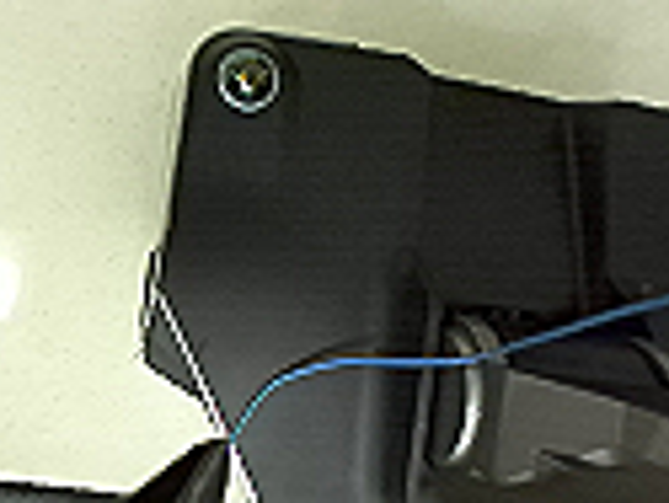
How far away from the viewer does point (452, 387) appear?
368mm

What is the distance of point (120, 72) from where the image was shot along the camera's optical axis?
69.9 cm

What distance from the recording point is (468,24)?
0.803 meters

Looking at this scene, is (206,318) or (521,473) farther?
(206,318)

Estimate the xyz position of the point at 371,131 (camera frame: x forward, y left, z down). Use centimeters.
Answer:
(45.4, -3.4, -11.2)

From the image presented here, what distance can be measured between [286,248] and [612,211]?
13.06 inches

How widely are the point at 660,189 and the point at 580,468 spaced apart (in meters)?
0.383

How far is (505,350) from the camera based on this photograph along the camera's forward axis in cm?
34.8

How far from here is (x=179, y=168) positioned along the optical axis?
1.346ft

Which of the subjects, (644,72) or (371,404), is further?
(644,72)

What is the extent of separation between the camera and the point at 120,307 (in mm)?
695

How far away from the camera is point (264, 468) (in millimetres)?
390

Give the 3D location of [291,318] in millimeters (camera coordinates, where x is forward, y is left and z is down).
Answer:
(413, 37, 57)

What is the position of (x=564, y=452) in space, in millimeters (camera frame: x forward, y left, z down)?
(291, -131, 116)

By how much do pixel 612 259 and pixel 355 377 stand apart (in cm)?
28.6

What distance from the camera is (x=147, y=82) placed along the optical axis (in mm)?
706

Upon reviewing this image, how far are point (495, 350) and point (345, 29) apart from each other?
1.895ft

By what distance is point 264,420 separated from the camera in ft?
1.297

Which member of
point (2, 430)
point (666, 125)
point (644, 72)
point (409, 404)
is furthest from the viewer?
point (644, 72)

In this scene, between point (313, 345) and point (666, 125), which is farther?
point (666, 125)

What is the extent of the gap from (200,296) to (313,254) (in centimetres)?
10.3

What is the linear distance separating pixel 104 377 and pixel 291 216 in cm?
45.3

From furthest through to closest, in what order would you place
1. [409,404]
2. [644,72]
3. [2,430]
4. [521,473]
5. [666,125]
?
[644,72] → [2,430] → [666,125] → [409,404] → [521,473]
